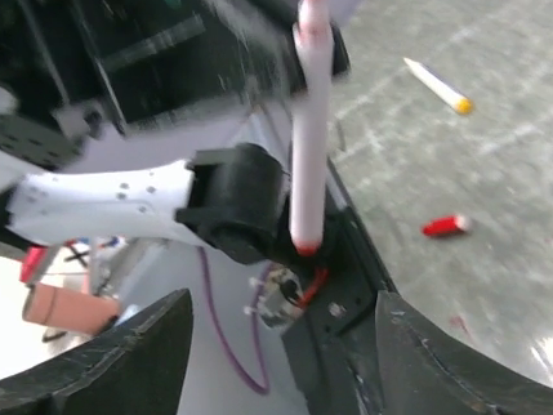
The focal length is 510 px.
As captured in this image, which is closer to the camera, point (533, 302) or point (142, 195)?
point (533, 302)

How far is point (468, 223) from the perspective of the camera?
0.38m

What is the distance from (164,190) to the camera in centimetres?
41.4

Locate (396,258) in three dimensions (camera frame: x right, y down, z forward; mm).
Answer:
(102, 43, 423)

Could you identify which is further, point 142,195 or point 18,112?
point 142,195

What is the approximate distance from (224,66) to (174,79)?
32mm

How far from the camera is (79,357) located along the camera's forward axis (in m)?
0.09

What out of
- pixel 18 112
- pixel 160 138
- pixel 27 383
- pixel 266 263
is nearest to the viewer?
pixel 27 383

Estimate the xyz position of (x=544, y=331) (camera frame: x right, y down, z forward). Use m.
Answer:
(0.168, 0.078, 0.304)

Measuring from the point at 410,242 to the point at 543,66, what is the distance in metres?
0.17

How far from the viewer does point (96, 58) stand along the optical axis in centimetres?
16.7

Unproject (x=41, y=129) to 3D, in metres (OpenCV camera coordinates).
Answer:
(-0.126, -0.042, 0.280)

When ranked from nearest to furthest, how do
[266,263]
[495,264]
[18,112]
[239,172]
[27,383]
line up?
[27,383] < [18,112] < [495,264] < [239,172] < [266,263]

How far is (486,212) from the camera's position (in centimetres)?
37.2

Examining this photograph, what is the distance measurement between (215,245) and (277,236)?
52 mm

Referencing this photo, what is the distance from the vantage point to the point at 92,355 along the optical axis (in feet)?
0.31

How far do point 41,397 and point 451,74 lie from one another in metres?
0.45

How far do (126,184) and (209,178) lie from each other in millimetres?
71

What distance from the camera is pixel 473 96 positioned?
42.5 centimetres

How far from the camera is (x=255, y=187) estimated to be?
1.328ft

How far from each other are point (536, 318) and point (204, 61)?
0.894ft

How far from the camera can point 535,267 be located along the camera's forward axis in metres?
0.33

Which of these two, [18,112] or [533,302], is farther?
[533,302]
